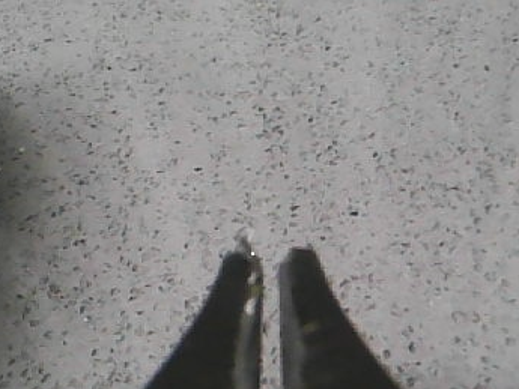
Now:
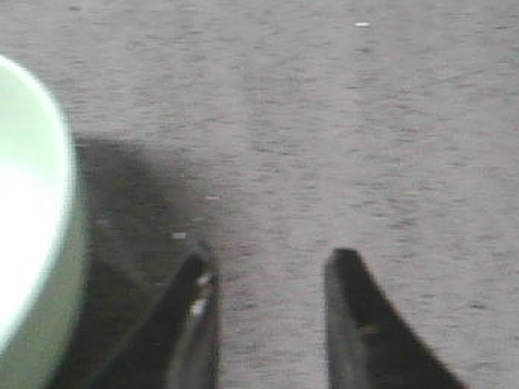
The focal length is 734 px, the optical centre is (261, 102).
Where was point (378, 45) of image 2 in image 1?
out of view
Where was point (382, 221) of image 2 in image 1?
[245, 132]
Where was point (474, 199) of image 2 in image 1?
[352, 98]
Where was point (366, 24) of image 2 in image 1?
out of view
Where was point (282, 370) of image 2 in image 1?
[115, 310]
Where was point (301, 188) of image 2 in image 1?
[151, 104]
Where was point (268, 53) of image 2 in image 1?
out of view
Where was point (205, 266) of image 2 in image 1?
on the gripper
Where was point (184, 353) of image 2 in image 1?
on the gripper
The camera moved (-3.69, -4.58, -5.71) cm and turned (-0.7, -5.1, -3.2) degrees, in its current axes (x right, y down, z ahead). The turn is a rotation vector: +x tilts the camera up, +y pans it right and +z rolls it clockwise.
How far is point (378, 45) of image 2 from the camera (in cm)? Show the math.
Match in image 1: out of view, so can't triangulate
Depth by eye ≈ 41.4 cm
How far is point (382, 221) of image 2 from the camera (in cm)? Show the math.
Match in image 1: (245, 132)
Lens distortion: small
Corrected for the turn = (245, 132) rotated by (0.7, 5.1, 3.2) degrees = (309, 124)
Disparity in y = 124 - 221 = -97 px
Pixels from centre = 124 - 102 = 22 px
Depth = (focal length × move down - pixels from centre × move ahead) / disparity = (734 × (-4.58) - 22 × (-5.71)) / (-97) = (-3361.72 - (-125.62)) / (-97) = -3236.1 / (-97) = 33.4 cm
